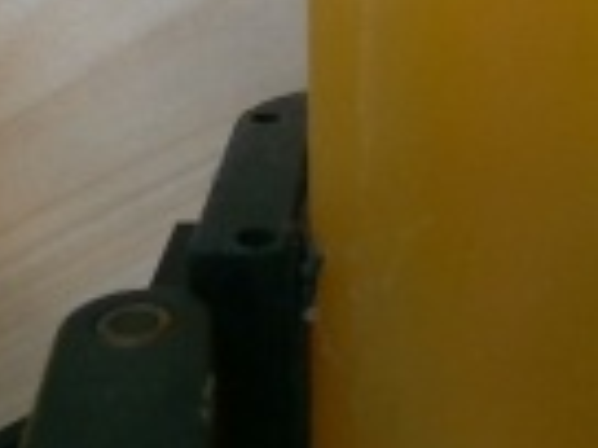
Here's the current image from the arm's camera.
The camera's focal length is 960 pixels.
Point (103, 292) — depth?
0.212m

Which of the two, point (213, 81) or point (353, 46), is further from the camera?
point (213, 81)

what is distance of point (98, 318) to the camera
0.076m

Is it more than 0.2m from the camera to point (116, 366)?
no

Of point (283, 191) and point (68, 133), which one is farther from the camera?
point (68, 133)

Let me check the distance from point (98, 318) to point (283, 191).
0.021m

